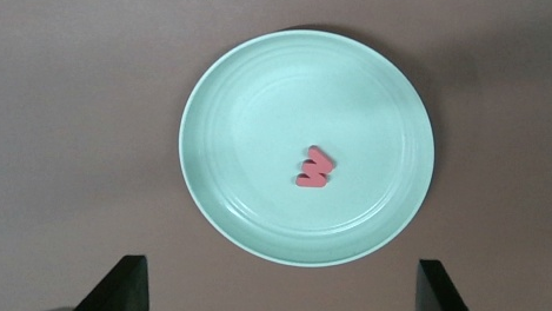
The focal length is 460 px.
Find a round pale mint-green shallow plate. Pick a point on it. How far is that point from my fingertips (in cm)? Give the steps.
Where the fingertips would meet: pixel (283, 282), depth: about 16.4 cm
Round pale mint-green shallow plate: pixel (288, 92), depth: about 36.1 cm
Ahead = object depth - fingertip depth = 36.1 - 16.4 = 19.7 cm
Right of the fingertips: about -0.8 cm
Down from the fingertips: about -7.6 cm
Straight-line distance = sqrt(ahead^2 + right^2 + down^2) = sqrt(19.7^2 + (-0.8)^2 + (-7.6)^2) = 21.1 cm
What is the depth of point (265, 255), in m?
0.386
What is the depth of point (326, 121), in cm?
36.6
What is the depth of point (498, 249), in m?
0.397
